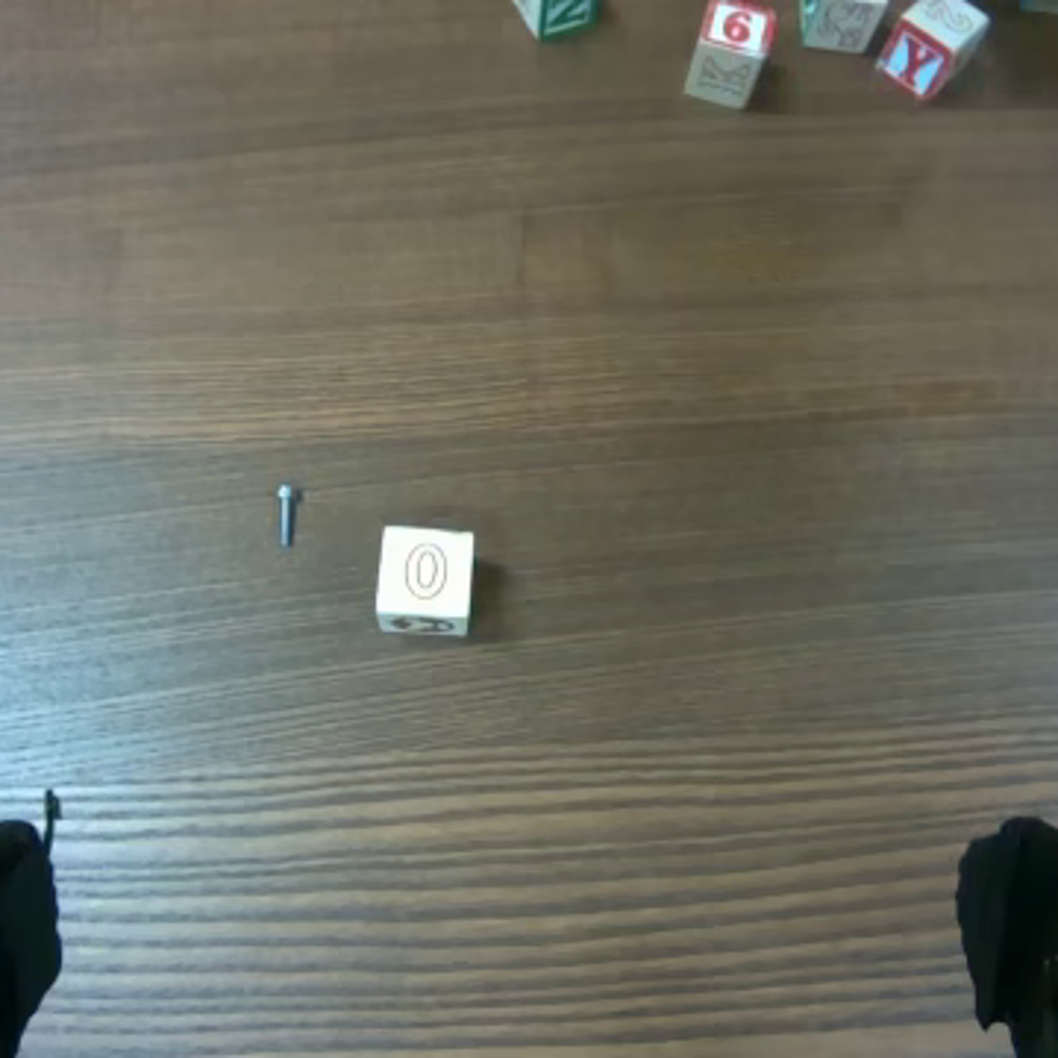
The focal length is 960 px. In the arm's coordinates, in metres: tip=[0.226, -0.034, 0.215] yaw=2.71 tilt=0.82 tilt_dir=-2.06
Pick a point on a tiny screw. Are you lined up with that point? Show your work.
Tiny screw: at (286, 489)
Spot straight below the gripper: (476, 887)
Offset right in the picture ≈ -0.073 m
Offset up in the picture ≈ 0.136 m
Picture right, in the arm's axes = (cos(yaw), sin(yaw)) = (cos(2.71), sin(2.71)) = (-0.908, 0.418)
Picture up, in the arm's axes = (-sin(yaw), cos(yaw)) = (-0.418, -0.908)
Move = offset right * picture right + offset up * picture up = -0.073 * (-0.908, 0.418) + 0.136 * (-0.418, -0.908) = (0.009, -0.154) m
Target = tip + move = (0.226, -0.034) + (0.009, -0.154) = (0.235, -0.188) m
Length of the move = sqrt(0.009^2 + (-0.154)^2) = 0.154 m
Lined up (within 0.02 m)? 0.154 >= 0.02, so no
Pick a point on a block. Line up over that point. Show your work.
Block: at (424, 574)
Spot straight below the gripper: (476, 887)
Offset right in the picture ≈ -0.019 m
Offset up in the picture ≈ 0.097 m
Picture right, in the arm's axes = (cos(yaw), sin(yaw)) = (cos(2.71), sin(2.71)) = (-0.908, 0.418)
Picture up, in the arm's axes = (-sin(yaw), cos(yaw)) = (-0.418, -0.908)
Move = offset right * picture right + offset up * picture up = -0.019 * (-0.908, 0.418) + 0.097 * (-0.418, -0.908) = (-0.023, -0.096) m
Target = tip + move = (0.226, -0.034) + (-0.023, -0.096) = (0.203, -0.130) m
Length of the move = sqrt((-0.023)^2 + (-0.096)^2) = 0.099 m
Lined up already (within 0.02 m)? 0.099 >= 0.02, so no
